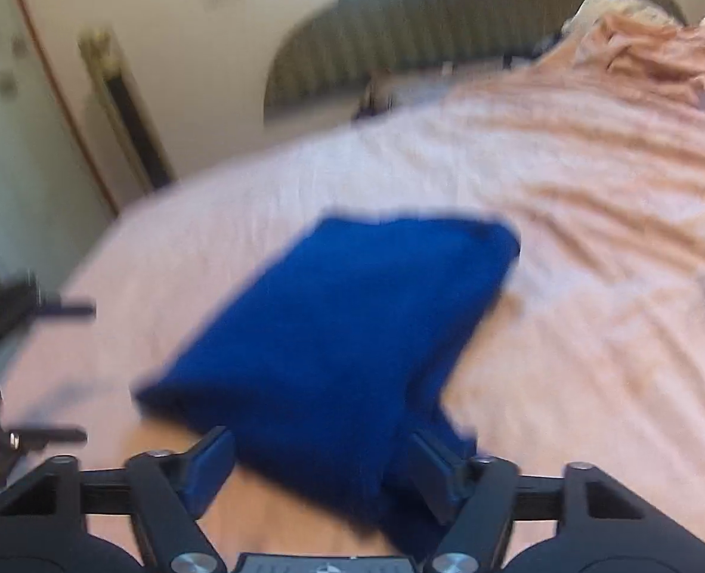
The rumpled blanket @ column 648, row 39 and the pink bedsheet @ column 629, row 242 differ in depth, and the closer of them is the pink bedsheet.
The surface at column 608, row 250 and the surface at column 602, row 30 differ in depth, and the closer of them is the surface at column 608, row 250.
The surface at column 103, row 288 and the striped headboard @ column 451, row 16 differ in depth, and the closer of them is the surface at column 103, row 288.
The surface at column 577, row 67 and the surface at column 520, row 368 differ in depth, and the closer of them is the surface at column 520, row 368.
The surface at column 180, row 170 and the surface at column 16, row 190 differ in depth, and the closer of them is the surface at column 16, row 190.
